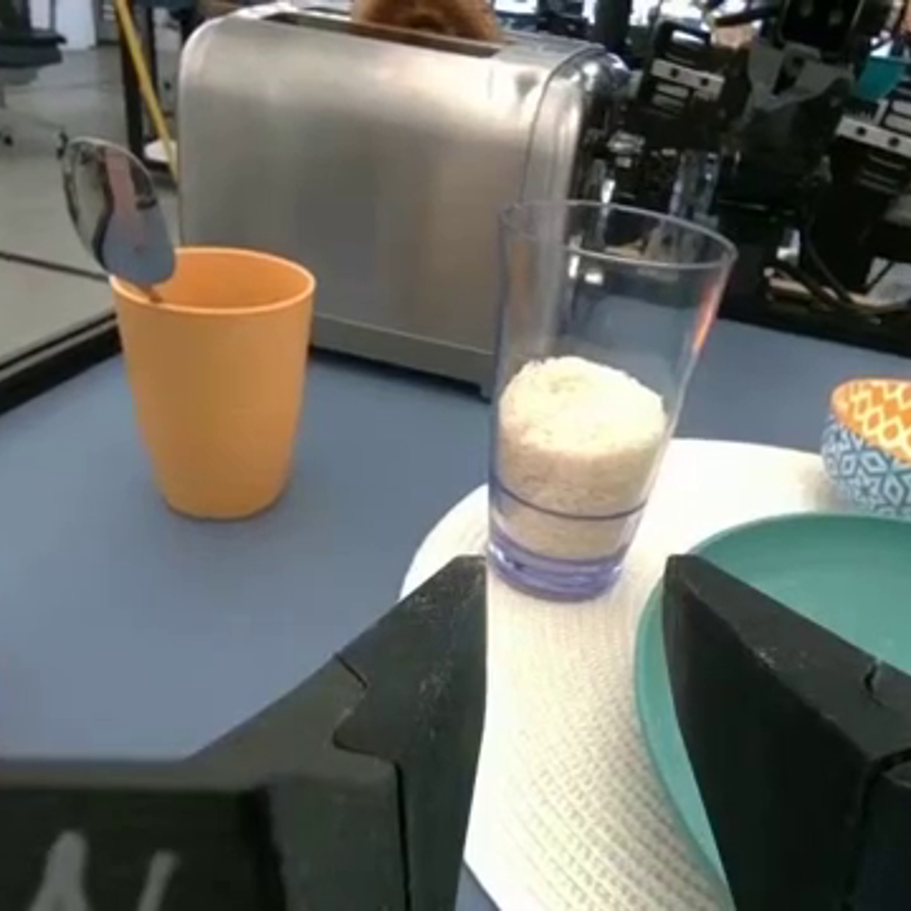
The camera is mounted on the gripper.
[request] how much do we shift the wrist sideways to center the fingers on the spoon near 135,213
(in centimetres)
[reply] left 13.7 cm
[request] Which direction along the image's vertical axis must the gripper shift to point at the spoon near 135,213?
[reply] up
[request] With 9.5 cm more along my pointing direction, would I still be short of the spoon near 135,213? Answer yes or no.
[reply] yes
